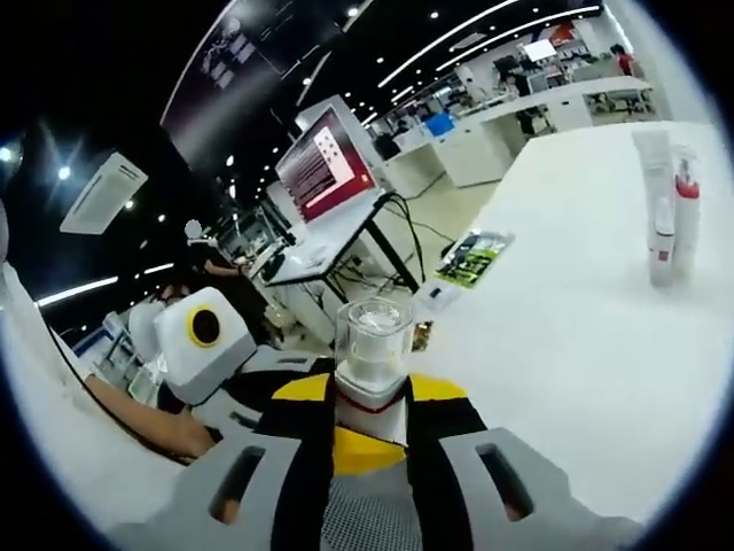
> How far is the monitor at <321, 161> away from the bottle at <372, 339>?
approx. 58.3 cm
> What distance separates the green packet at <473, 258> from the camera?
approx. 45.2 cm
> How far does the monitor at <321, 161> lie from the point of view of this shot?
approx. 56.6 cm
> I want to know how far the point at <547, 118> is from the camera.
approx. 225.9 cm
> Find the real distance, not the image one, between the green packet at <473, 258> and the point at <390, 372>.
approx. 41.8 cm
> Quick one: depth of the point at <478, 121>?
approx. 214.4 cm
